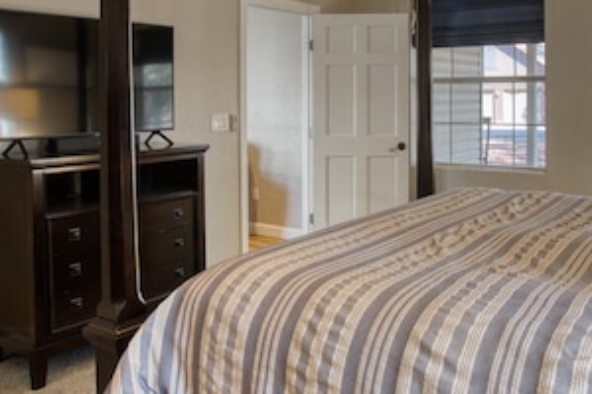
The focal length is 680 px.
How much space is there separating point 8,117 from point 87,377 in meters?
1.21

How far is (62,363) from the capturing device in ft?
10.9

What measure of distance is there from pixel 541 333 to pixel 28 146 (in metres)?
2.79

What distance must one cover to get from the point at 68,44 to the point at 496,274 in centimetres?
244

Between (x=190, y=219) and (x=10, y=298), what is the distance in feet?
3.28

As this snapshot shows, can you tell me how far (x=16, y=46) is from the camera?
307 centimetres

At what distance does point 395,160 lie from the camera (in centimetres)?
511

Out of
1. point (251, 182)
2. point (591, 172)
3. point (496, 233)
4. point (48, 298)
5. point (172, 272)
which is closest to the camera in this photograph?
point (496, 233)

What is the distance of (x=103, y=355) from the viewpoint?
1.83 m

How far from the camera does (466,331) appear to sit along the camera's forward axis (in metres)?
1.29

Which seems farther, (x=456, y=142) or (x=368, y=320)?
(x=456, y=142)

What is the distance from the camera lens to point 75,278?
3146 millimetres

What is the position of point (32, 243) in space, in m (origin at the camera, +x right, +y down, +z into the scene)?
(-1.12, 0.19, 2.97)

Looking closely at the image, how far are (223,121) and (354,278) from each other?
2.99 meters

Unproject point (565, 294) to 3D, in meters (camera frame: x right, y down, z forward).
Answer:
(0.58, 0.21, 1.44)

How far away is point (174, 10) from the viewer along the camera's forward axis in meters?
4.05

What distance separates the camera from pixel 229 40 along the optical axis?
175 inches

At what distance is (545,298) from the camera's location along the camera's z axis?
141 centimetres

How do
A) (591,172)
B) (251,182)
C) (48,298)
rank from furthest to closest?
1. (251,182)
2. (591,172)
3. (48,298)

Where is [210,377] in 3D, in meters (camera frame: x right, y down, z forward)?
(-0.19, 0.41, 1.59)

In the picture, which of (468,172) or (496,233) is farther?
(468,172)

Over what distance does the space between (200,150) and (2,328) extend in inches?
52.3

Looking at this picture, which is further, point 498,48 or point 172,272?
point 498,48
